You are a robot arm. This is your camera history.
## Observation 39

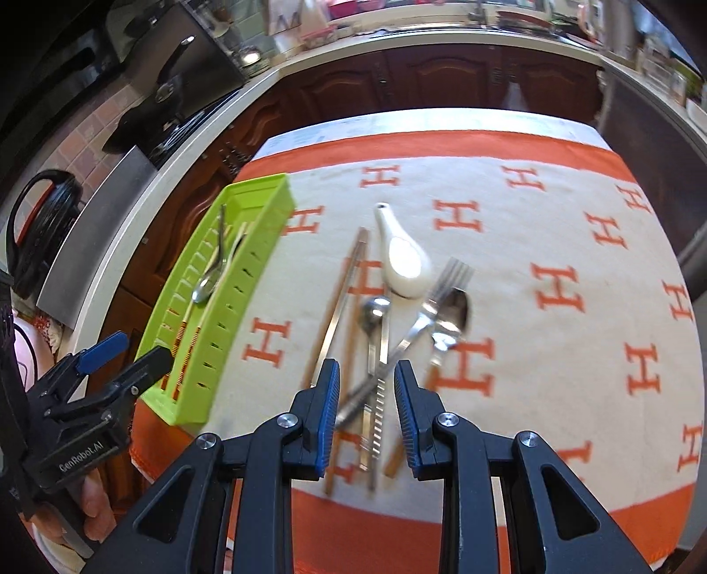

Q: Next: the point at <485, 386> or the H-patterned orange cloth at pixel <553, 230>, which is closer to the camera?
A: The point at <485, 386>.
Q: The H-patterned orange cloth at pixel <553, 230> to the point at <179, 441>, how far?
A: About 45 cm.
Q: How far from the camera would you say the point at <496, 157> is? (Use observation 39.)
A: Looks like 28 cm.
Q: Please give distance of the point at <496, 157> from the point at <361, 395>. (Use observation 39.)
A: Roughly 32 cm.
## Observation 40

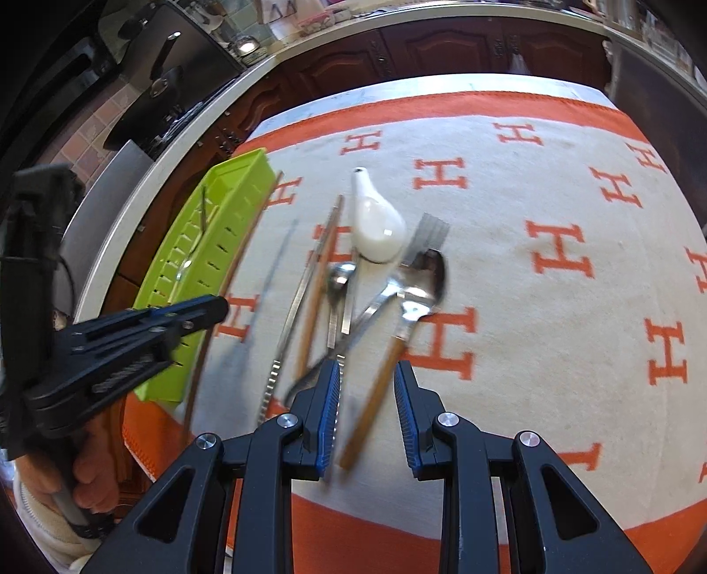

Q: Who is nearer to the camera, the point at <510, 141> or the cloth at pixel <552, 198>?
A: The cloth at pixel <552, 198> is nearer.
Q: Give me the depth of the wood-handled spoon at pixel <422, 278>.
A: Approximately 17 cm.
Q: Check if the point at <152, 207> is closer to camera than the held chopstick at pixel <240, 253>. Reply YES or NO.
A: NO
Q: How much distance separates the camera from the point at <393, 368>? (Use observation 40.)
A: Depth: 16 cm.
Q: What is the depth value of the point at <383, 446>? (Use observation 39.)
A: About 18 cm from the camera.
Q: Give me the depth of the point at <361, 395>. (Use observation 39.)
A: Roughly 19 cm.
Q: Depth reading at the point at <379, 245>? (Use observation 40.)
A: I'd say 19 cm.
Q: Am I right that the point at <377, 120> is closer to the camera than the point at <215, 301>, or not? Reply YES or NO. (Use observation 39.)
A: NO
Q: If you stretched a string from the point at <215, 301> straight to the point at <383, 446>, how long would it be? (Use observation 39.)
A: I get 19 cm.
